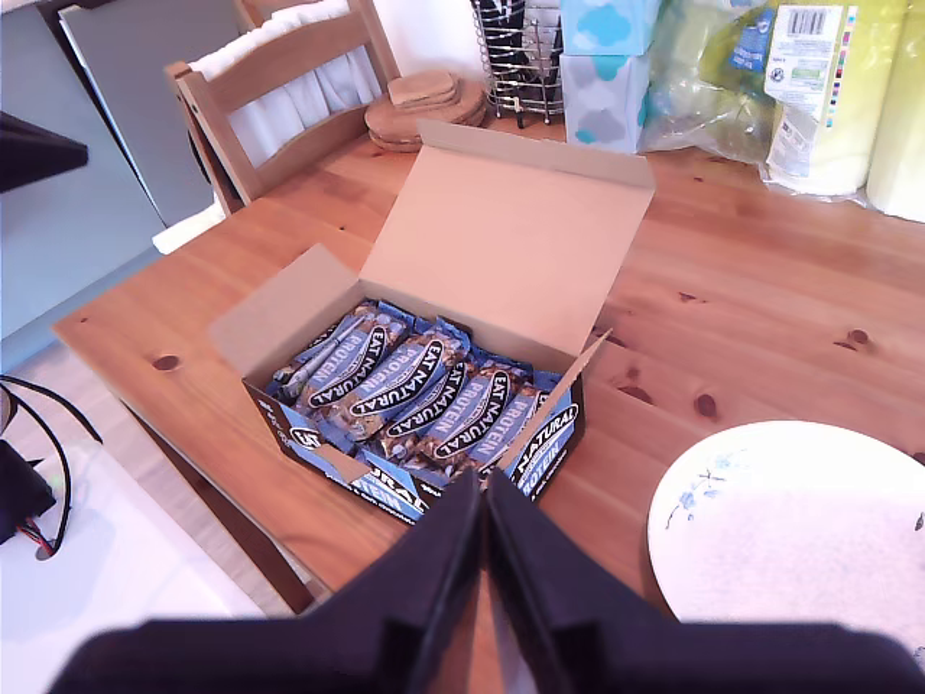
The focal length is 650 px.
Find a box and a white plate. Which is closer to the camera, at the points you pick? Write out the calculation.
Box: pixel (604, 87), depth ≈ 80.9 cm
White plate: pixel (785, 521), depth ≈ 44.2 cm
Compare the depths: 44.2 < 80.9
Answer: white plate
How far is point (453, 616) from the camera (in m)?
0.091
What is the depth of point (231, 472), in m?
0.570
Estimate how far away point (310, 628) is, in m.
0.057
